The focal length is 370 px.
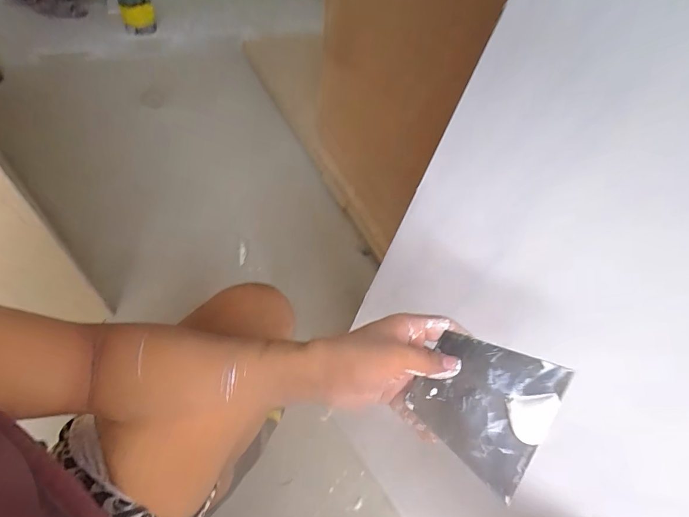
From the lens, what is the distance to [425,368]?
0.300 m

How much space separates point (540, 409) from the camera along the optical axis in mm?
280

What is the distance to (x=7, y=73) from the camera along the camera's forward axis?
5.686 feet

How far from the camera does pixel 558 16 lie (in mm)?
301

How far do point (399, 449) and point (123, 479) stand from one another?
1.656 ft

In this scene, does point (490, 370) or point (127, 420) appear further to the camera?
point (127, 420)

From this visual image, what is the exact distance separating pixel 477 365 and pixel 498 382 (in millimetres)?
20

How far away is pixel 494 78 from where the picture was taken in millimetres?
358

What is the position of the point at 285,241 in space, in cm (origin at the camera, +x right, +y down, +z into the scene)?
(-23.9, -7.1, 147.8)

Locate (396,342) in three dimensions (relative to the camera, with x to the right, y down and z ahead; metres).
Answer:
(0.042, 0.068, 0.297)

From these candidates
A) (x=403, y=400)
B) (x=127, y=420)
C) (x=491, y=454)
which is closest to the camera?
(x=491, y=454)

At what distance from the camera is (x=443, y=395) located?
12.27 inches

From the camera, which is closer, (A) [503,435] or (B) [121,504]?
(A) [503,435]

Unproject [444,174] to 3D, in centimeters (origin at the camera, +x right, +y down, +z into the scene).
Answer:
(11.9, -10.1, 44.0)

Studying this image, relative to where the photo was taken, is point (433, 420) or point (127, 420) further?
point (127, 420)

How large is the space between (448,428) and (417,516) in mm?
513

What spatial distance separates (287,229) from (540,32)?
126.6 cm

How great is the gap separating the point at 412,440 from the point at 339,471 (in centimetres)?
17.2

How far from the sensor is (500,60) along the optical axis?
1.145 feet

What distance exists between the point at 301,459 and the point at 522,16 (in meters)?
0.804

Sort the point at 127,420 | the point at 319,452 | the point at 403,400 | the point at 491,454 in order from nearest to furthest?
the point at 491,454, the point at 403,400, the point at 127,420, the point at 319,452

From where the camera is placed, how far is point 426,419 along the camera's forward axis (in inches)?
12.14

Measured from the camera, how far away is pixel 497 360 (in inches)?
12.16
